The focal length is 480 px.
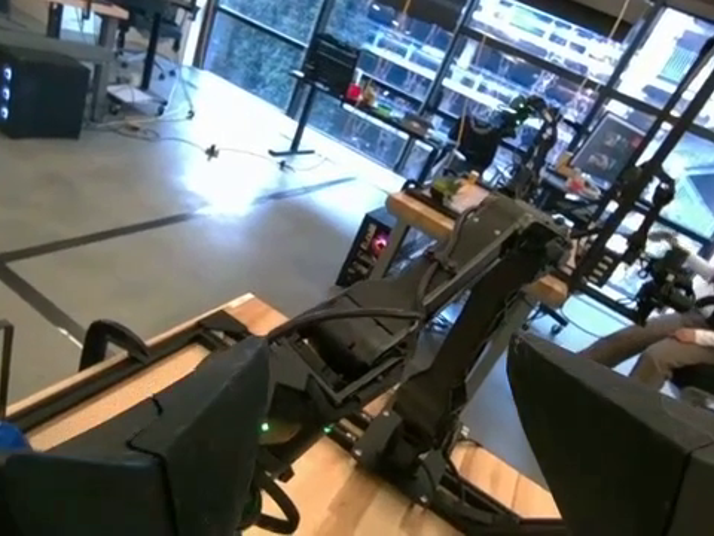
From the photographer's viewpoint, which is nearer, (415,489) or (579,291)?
(415,489)

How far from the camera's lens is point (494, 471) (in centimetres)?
78.0

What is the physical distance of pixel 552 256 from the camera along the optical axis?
48.6 centimetres

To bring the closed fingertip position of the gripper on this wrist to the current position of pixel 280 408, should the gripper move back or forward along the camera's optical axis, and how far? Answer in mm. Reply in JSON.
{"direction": "forward", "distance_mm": 215}

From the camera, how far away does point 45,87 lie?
8.820 ft

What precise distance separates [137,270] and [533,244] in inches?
83.16

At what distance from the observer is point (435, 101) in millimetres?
4420

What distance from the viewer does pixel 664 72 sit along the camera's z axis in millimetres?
3979

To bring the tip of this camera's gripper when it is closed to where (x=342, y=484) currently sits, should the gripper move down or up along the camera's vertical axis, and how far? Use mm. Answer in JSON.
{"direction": "down", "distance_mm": 270}

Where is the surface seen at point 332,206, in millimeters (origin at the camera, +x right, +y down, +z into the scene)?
(-200, -495, 3888)

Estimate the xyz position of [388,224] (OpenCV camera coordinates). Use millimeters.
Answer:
(180, -249, 2758)

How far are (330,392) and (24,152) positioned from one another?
3.103 m

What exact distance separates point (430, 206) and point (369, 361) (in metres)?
1.757

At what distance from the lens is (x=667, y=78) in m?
3.980

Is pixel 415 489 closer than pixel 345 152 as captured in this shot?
Yes

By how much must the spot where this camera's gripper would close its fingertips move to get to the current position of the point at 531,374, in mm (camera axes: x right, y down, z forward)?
(27, 1, -14)

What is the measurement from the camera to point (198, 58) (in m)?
5.022

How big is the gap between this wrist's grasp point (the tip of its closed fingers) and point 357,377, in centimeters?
24.7

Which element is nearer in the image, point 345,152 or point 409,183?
point 409,183

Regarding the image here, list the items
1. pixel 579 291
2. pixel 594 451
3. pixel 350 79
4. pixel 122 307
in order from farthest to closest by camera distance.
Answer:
1. pixel 350 79
2. pixel 122 307
3. pixel 579 291
4. pixel 594 451

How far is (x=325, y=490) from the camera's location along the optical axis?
0.620m

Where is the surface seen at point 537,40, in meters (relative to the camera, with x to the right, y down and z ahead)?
(1.544, -1.942, 4.160)

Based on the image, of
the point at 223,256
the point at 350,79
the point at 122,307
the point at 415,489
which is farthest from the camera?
the point at 350,79

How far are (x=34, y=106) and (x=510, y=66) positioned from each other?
3.645m

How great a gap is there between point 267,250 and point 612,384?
9.297ft

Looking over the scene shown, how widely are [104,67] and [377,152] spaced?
2.431 meters

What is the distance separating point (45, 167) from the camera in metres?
2.640
